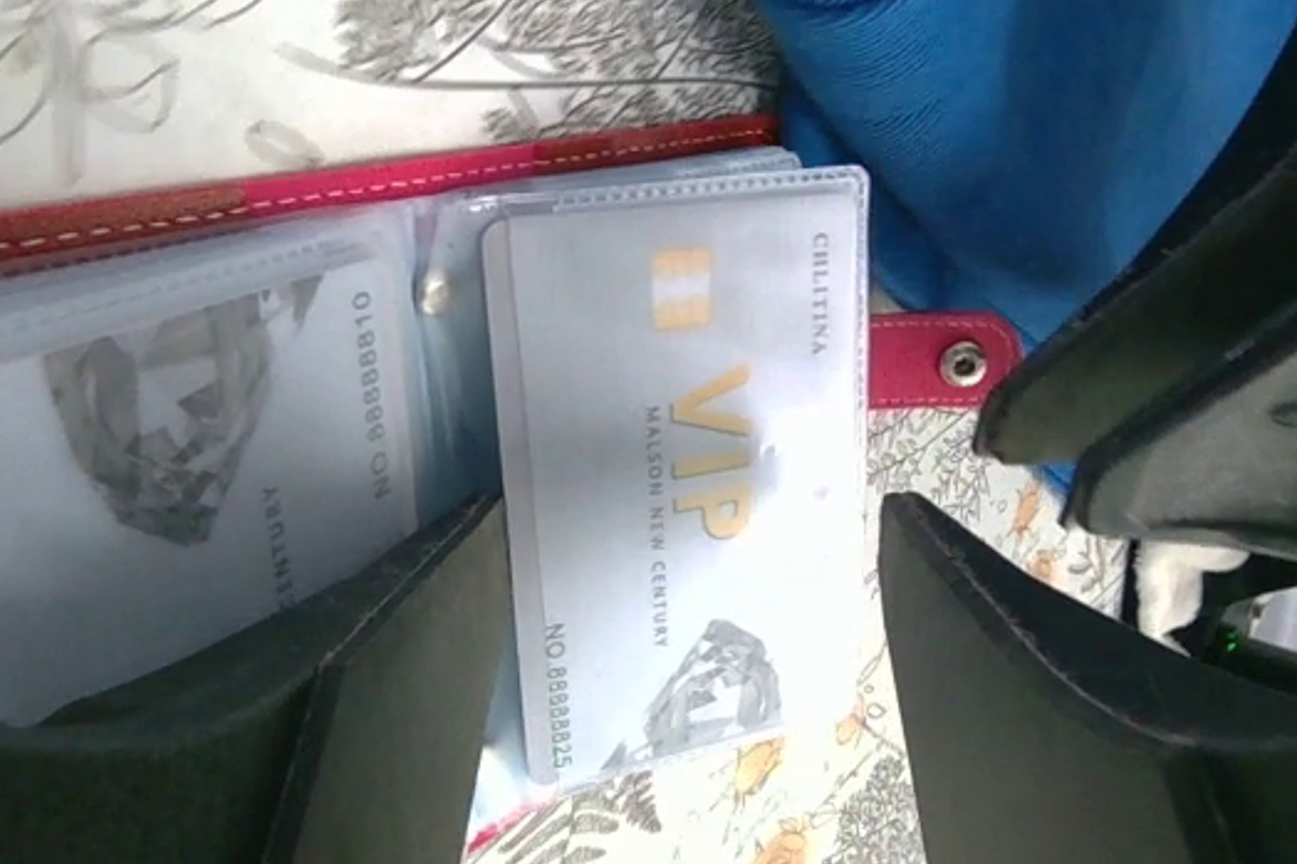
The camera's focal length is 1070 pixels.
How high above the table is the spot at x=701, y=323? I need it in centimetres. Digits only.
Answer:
2
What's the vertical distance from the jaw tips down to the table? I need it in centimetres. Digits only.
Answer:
3
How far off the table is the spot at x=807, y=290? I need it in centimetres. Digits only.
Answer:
3
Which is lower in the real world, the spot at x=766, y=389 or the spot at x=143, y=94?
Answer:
spot at x=143, y=94
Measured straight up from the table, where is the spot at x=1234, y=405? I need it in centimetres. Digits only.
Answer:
8
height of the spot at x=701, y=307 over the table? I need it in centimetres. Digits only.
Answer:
2
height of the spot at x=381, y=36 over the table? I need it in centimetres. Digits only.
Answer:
0
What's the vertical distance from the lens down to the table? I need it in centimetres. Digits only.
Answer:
12
